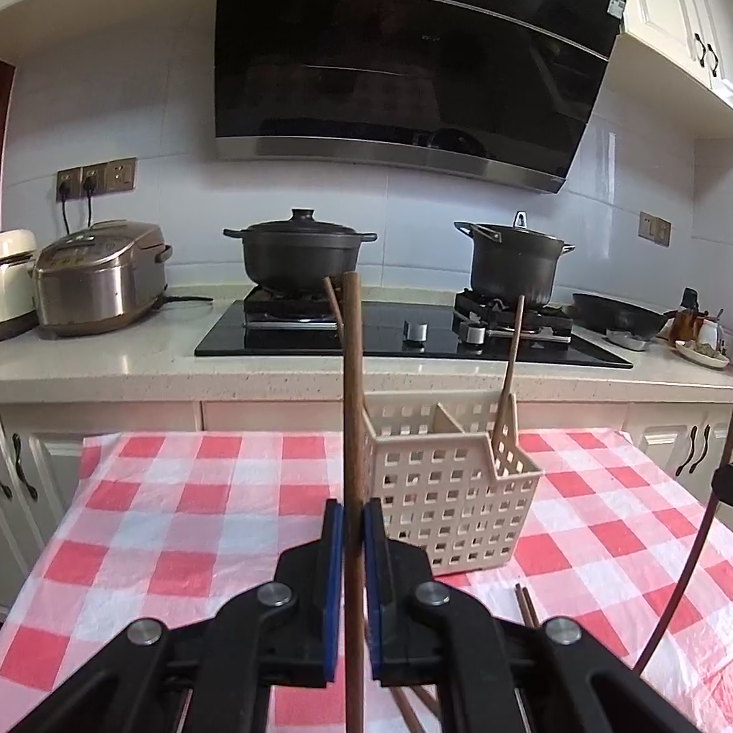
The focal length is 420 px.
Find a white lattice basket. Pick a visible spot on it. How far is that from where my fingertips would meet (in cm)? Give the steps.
Where the fingertips would meet: at (353, 519), depth ≈ 13.1 cm
White lattice basket: at (444, 497), depth ≈ 30.6 cm
Ahead = object depth - fingertip depth = 30.6 - 13.1 = 17.5 cm
Right of the fingertips ≈ 6.8 cm
Down from the fingertips ≈ 3.1 cm
Distance = sqrt(ahead^2 + right^2 + down^2) = sqrt(17.5^2 + 6.8^2 + 3.1^2) = 19.0 cm
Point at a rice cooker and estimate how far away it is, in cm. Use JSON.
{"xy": [5, 310], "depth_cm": 65.8}
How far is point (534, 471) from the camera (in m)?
0.324
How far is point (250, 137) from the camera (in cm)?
80.5
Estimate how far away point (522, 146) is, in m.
0.852
